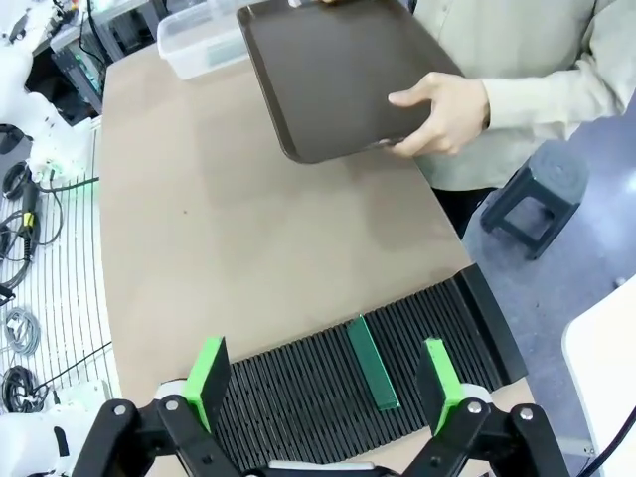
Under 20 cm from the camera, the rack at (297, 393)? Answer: No.
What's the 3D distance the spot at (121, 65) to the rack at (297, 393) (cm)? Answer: 96.3
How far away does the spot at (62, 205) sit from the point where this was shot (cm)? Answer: 81.0
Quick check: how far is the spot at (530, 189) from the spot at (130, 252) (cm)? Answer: 129.0
